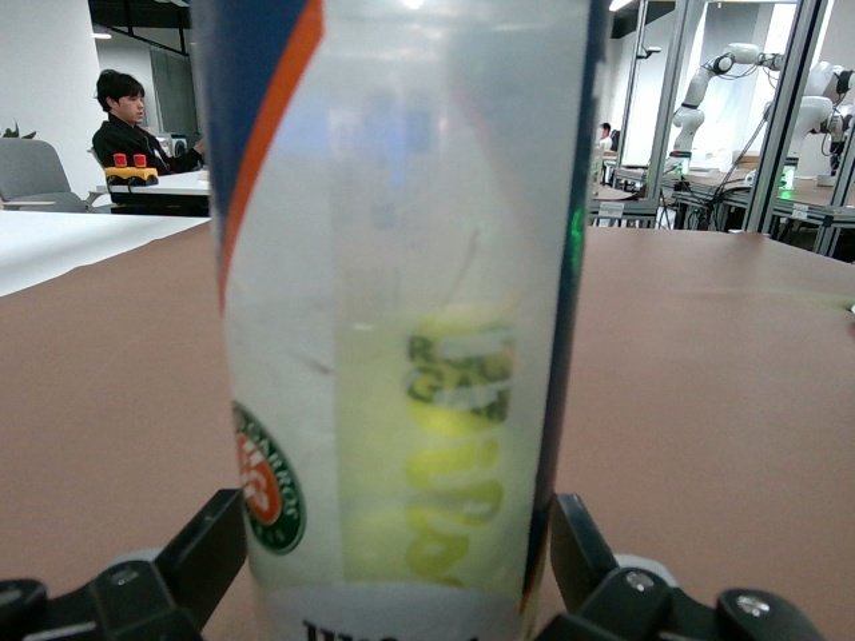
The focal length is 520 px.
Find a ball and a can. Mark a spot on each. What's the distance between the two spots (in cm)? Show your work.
Ball: at (454, 456), depth ≈ 10.1 cm
Can: at (402, 267), depth ≈ 9.1 cm
Offset in the image plane ≈ 3.7 cm
Depth offset = 10.1 - 9.1 = 1.0 cm
Distance = √(offset in the image plane² + depth offset²) = √(3.7² + 1.0²) = 3.8 cm
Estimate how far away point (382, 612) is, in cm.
10.7
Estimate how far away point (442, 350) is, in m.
0.095
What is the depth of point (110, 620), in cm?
9.0
